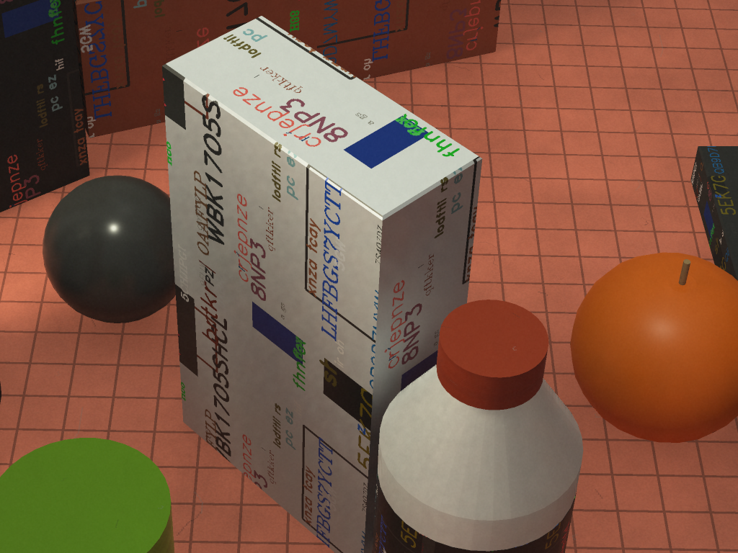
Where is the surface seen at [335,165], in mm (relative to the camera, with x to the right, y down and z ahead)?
(-9, -31, 471)

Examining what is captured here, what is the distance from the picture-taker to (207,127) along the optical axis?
0.501 meters

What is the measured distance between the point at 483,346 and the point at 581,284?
0.230 metres

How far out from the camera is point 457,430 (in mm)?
461

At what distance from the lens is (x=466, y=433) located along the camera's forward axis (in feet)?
1.510

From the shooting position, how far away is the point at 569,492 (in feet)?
1.567

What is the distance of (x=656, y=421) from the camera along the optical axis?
0.585 metres

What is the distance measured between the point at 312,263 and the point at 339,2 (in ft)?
0.885

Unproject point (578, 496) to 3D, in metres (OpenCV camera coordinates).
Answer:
(0.075, 0.079, 0.597)

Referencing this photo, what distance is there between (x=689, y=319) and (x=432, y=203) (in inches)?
5.71

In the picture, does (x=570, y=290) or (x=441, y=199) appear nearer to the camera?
(x=441, y=199)

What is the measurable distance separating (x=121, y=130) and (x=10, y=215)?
7.0 centimetres

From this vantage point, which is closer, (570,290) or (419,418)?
(419,418)

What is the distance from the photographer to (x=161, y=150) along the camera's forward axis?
0.730 meters

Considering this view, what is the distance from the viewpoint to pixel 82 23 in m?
0.693

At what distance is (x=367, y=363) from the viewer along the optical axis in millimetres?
497

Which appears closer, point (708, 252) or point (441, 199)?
point (441, 199)
